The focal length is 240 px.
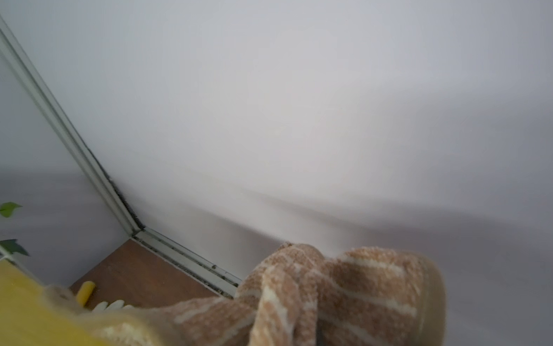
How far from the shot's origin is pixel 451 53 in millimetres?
136

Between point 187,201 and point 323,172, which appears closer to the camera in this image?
point 323,172

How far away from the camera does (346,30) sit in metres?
0.157

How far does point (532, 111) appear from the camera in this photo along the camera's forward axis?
131mm

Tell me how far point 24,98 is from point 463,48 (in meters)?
0.723

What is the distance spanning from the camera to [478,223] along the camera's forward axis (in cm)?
17.7

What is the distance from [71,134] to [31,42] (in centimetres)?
18.2

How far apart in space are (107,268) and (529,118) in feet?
2.727

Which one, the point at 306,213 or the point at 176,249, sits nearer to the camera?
the point at 306,213

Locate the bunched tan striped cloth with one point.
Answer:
(334, 298)

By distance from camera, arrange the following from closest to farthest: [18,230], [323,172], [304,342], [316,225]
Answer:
[304,342] → [323,172] → [316,225] → [18,230]

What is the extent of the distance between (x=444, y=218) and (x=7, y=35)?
2.379 ft

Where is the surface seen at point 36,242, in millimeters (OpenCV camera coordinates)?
(-579, 158, 557)

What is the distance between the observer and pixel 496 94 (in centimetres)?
13.5

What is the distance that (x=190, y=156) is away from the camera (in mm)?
332

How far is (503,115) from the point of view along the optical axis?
138 millimetres

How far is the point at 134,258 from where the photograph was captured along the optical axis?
0.654 metres

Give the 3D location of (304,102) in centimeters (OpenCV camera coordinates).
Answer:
(2.3, -5.4, 19.8)

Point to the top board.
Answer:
(5, 320)
